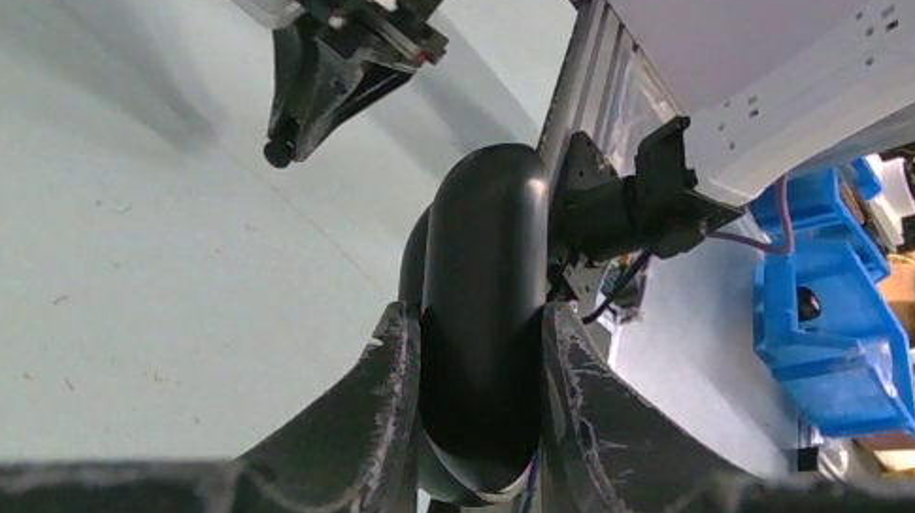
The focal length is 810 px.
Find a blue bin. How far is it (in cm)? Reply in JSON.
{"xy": [836, 357], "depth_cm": 89.2}
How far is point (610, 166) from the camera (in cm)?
76.5
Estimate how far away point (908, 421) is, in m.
0.933
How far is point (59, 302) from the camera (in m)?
0.356
